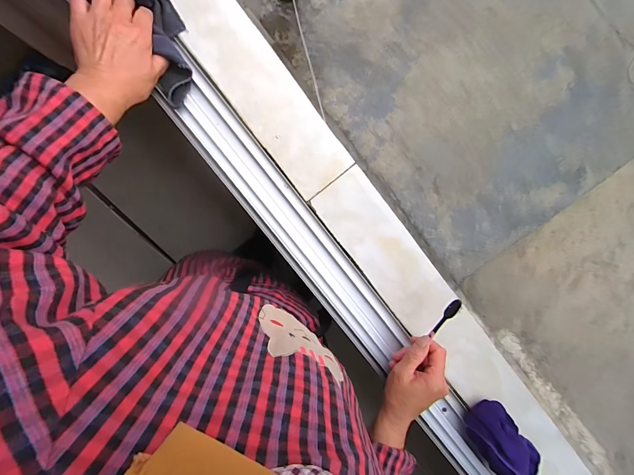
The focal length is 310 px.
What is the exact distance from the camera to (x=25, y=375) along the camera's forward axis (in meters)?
0.149

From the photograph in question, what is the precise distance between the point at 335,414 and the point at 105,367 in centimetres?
17.1

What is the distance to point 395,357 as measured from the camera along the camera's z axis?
0.463 metres

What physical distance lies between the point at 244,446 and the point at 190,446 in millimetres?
59

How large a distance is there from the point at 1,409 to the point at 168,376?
0.086 m

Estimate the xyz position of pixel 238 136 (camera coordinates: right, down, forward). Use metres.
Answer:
(-0.116, -0.148, 0.461)

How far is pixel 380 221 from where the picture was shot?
482 mm

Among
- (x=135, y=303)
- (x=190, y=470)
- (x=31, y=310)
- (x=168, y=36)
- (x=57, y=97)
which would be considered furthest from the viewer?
(x=168, y=36)

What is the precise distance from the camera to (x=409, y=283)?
48.9cm

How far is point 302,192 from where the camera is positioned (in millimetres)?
470

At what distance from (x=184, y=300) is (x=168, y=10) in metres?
0.412

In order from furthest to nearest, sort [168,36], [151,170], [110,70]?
[151,170], [168,36], [110,70]

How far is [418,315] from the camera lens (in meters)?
0.490

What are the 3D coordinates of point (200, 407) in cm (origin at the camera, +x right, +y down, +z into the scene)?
(-7.8, 11.4, 20.4)

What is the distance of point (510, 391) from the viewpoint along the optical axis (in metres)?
0.508

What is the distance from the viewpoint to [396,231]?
1.578 feet

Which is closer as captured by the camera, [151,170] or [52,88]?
[52,88]

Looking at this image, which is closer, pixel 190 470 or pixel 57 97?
pixel 190 470

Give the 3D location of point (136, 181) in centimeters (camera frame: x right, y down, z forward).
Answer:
(-83.0, -25.5, 142.9)

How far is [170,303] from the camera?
0.779 feet

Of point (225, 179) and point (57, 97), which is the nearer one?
point (57, 97)

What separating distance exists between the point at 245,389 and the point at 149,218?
4.777ft

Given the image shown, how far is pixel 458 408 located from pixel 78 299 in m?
0.548
